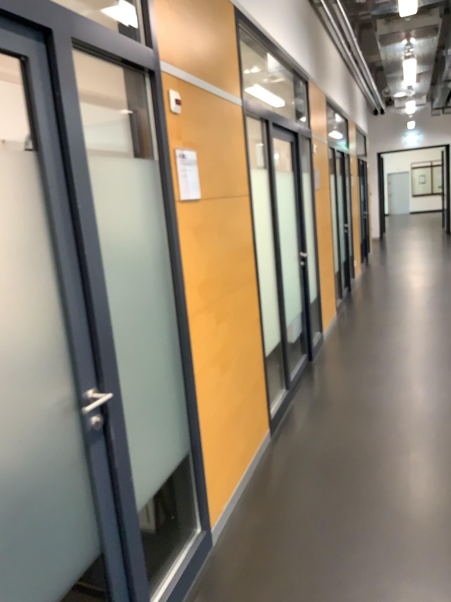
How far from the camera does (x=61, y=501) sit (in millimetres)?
1443

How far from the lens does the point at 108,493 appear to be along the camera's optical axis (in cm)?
161

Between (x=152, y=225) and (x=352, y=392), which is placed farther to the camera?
(x=352, y=392)

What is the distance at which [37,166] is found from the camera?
4.58 ft

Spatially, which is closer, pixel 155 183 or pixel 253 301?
pixel 155 183

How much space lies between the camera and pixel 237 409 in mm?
2754

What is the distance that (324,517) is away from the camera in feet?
8.13

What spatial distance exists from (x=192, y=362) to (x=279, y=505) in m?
0.97

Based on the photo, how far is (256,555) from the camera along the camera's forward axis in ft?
7.42

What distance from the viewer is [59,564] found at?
1418 mm

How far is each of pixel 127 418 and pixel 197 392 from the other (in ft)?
1.91

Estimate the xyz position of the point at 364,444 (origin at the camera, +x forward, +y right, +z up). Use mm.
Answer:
(3135, 862, -926)

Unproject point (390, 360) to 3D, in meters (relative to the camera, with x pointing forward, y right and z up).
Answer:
(4.52, 1.47, -0.58)

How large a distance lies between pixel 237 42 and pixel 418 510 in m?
2.76

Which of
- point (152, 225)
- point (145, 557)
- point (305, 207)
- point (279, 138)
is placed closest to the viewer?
point (152, 225)

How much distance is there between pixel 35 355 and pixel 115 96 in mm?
1545

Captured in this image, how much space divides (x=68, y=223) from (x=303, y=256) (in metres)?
3.23

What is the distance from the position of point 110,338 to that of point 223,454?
47.3 inches

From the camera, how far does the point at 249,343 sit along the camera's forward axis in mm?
2941

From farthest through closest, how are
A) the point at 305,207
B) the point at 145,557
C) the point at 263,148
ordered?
the point at 305,207 > the point at 263,148 > the point at 145,557

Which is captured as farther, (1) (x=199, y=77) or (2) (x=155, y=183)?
(1) (x=199, y=77)

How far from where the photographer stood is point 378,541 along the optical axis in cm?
228

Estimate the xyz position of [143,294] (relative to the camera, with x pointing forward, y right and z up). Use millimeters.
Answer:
(1874, -300, 2)
